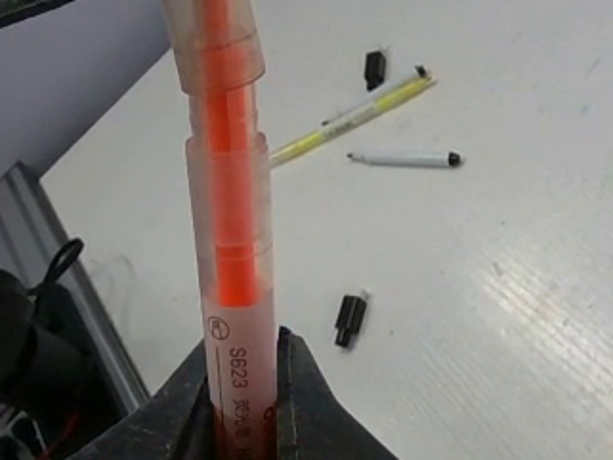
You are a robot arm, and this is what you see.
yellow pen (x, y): [352, 119]
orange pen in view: YES
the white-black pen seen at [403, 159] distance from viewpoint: 53.7 centimetres
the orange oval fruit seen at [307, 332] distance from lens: orange oval fruit not found
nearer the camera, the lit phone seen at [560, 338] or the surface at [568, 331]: not in this picture
